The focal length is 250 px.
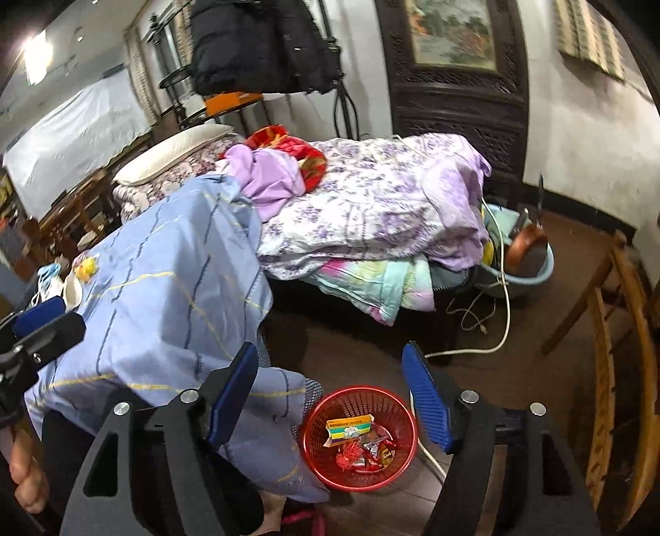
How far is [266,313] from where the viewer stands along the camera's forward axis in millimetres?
565

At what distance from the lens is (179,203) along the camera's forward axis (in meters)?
0.450

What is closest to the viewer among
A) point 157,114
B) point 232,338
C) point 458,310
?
point 232,338

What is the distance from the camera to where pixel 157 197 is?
955mm

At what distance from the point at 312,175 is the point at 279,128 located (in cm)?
33.8

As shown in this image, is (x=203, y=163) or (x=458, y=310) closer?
(x=458, y=310)

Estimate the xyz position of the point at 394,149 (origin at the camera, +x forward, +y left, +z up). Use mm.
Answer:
(784, -218, 461)

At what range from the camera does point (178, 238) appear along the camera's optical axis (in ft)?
1.095

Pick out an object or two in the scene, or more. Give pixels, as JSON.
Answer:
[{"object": "red basket", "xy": [326, 470]}]

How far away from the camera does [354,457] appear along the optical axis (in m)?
0.463

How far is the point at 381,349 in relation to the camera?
0.697m

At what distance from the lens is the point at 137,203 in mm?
896

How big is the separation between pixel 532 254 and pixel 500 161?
0.467 m

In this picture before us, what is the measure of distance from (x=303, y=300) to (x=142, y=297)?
647mm

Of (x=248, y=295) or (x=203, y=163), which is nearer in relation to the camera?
(x=248, y=295)

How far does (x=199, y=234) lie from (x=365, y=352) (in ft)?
1.741

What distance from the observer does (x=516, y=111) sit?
0.607 metres

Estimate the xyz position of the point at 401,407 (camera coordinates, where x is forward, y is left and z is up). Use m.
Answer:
(0.419, -0.129, -0.234)
